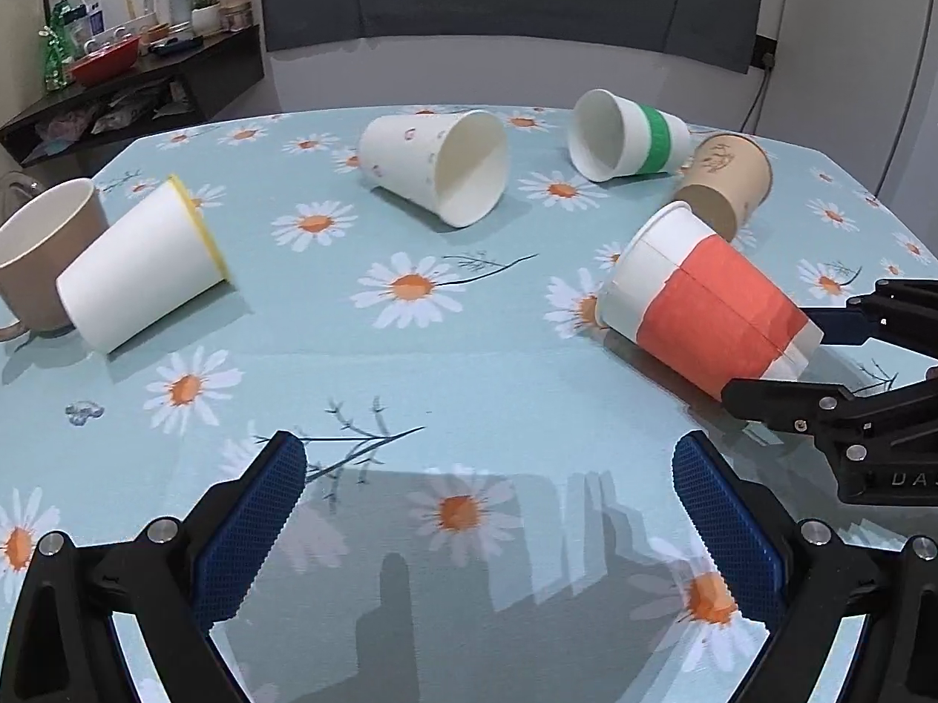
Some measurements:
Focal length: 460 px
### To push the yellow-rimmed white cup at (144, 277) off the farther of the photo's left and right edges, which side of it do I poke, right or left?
left

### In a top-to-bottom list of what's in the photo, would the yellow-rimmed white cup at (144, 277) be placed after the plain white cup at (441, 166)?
yes

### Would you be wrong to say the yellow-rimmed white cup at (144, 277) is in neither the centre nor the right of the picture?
no

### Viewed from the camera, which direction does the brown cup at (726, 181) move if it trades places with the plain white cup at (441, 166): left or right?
left

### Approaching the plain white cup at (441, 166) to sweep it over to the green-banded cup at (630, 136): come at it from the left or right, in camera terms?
left

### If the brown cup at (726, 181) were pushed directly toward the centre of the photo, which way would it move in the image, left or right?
left

